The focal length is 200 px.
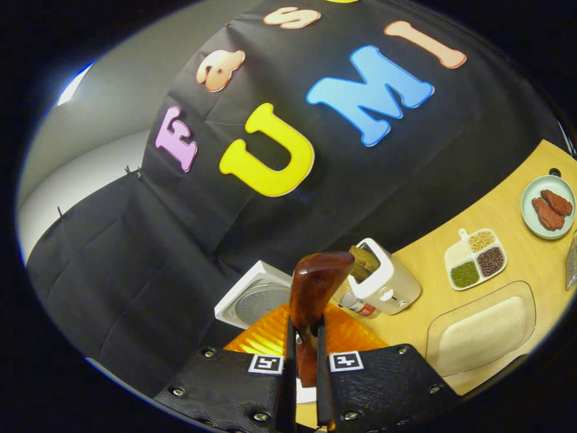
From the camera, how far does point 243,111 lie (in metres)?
0.58

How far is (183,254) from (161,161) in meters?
0.58

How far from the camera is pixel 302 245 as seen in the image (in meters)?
0.79

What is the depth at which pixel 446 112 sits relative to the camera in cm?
37.0

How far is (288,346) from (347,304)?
45.1 cm

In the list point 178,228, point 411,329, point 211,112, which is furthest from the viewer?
point 178,228

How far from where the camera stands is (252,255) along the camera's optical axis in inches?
34.91

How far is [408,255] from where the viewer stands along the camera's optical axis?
0.56 meters

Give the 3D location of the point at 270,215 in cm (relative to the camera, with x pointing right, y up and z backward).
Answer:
(-6.9, 0.4, -75.4)

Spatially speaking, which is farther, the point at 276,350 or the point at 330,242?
the point at 330,242

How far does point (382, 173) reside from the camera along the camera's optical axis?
568 mm

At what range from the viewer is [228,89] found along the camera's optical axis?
54.9cm

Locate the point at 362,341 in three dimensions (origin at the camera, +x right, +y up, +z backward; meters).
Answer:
(0.039, -0.077, -0.078)

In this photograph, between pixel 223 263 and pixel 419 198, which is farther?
pixel 223 263

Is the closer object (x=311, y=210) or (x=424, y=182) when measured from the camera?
(x=424, y=182)

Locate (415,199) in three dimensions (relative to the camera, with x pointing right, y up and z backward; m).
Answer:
(0.434, 0.067, -0.564)

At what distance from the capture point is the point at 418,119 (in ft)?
1.43

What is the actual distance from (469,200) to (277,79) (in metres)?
0.83

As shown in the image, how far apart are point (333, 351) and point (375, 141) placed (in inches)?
24.57

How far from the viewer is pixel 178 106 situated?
0.64 metres

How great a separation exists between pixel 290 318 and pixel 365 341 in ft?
0.16

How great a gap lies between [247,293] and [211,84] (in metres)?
0.83

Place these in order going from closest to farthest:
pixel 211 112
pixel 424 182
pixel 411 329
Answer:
pixel 411 329, pixel 424 182, pixel 211 112
